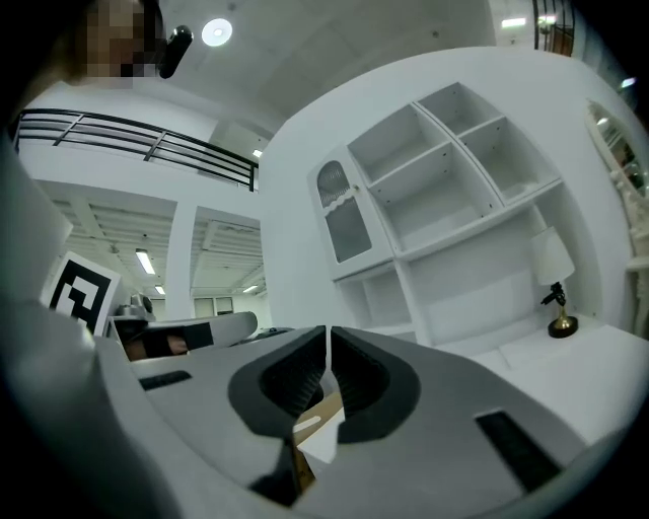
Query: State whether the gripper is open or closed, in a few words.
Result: Slightly open
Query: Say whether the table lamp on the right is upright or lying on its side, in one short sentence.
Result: The table lamp is standing upright.
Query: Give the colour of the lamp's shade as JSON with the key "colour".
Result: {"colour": "white"}
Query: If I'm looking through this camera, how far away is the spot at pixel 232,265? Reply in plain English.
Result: I'd say 10.6 feet.
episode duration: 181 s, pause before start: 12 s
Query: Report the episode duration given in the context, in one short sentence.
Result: The episode duration is 181 s.
